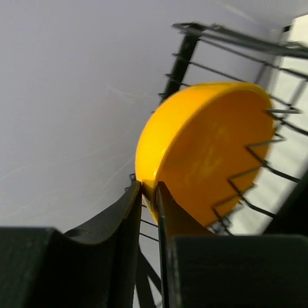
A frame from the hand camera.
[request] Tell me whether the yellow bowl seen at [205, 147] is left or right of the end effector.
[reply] right
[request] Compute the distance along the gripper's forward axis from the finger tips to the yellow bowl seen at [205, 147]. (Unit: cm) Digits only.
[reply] 4.9
